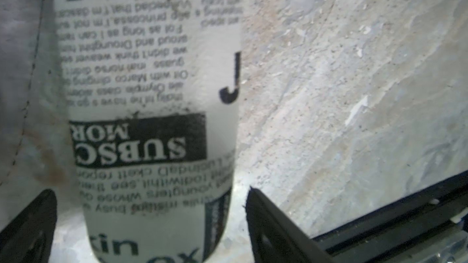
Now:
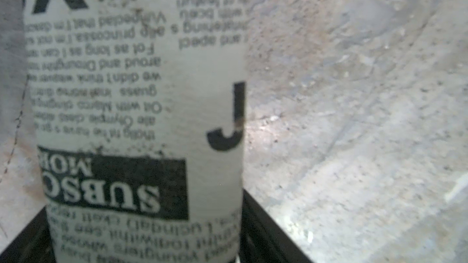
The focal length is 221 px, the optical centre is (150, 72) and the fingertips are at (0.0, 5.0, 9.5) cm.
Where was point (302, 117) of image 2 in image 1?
[262, 78]
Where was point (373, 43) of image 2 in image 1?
[304, 19]
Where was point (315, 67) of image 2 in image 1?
[269, 40]
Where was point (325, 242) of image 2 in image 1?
[279, 170]
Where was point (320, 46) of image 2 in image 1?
[273, 23]
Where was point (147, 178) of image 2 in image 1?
[175, 131]
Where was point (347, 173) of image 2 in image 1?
[291, 116]
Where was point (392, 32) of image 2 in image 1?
[315, 11]
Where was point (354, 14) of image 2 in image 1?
out of view
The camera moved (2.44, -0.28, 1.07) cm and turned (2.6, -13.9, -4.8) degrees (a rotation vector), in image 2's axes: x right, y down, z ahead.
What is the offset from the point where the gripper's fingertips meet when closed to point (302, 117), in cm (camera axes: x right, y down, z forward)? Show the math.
In image 1: (262, 78)
Lens distortion: small
With the camera's turn undone = (262, 78) rotated by (-2.6, 13.9, 4.8) degrees = (340, 104)
Disparity in x = 340 - 302 = 38 px
Pixels from centre = 340 - 150 = 190 px
Depth = (focal length × move right - pixels from centre × move ahead) / disparity = (221 × 2.44 - 190 × 1.07) / 38 = (539.24 - 203.3) / 38 = 335.94 / 38 = 8.8 cm
Right of the camera = (x - centre x) × depth / focal length = (302 - 150) × 8.8 / 221 = 6.1 cm
Down from the camera = (y - centre y) × depth / focal length = (117 - 72) × 8.8 / 221 = 1.8 cm
From the fingertips = (right, down, depth) - fingertips = (6.1, 1.8, 8.8) - (0.0, 5.0, 9.5) = (6.1, -3.2, -0.7) cm
Would the fingertips close on that exact spot? no
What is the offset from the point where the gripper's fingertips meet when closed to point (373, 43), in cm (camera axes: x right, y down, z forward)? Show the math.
In image 1: (304, 19)
Lens distortion: small
With the camera's turn undone = (304, 19) rotated by (-2.6, 13.9, 4.8) degrees = (405, 37)
Disparity in x = 405 - 373 = 32 px
Pixels from centre = 405 - 150 = 255 px
Depth = (focal length × move right - pixels from centre × move ahead) / disparity = (221 × 2.44 - 255 × 1.07) / 32 = (539.24 - 272.85) / 32 = 266.39 / 32 = 8.3 cm
Right of the camera = (x - centre x) × depth / focal length = (373 - 150) × 8.3 / 221 = 8.4 cm
Down from the camera = (y - centre y) × depth / focal length = (43 - 72) × 8.3 / 221 = -1.1 cm
From the fingertips = (right, down, depth) - fingertips = (8.4, -1.1, 8.3) - (0.0, 5.0, 9.5) = (8.4, -6.1, -1.2) cm
Would the fingertips close on that exact spot? no
